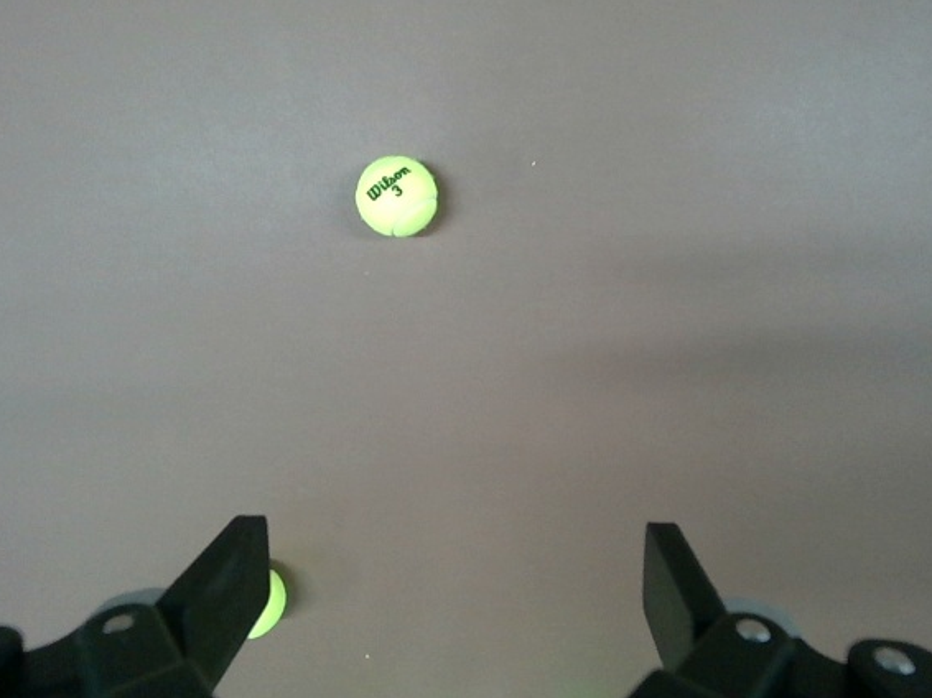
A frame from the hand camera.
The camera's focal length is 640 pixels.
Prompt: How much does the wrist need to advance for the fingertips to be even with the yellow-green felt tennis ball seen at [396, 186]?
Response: 37 centimetres

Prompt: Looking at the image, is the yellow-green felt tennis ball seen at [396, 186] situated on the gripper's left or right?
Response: Left

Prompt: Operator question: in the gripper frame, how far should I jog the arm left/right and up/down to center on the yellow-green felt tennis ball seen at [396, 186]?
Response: Left 7 centimetres and up 14 centimetres

